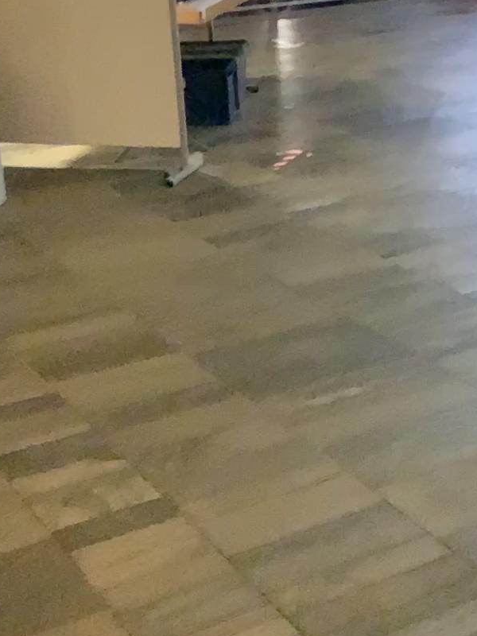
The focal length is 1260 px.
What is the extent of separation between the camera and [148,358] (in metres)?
4.11

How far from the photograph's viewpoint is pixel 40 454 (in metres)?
3.53

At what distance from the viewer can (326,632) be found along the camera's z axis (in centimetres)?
267

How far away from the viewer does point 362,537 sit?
3016mm

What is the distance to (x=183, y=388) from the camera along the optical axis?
3.88m

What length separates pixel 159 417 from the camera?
3.70m
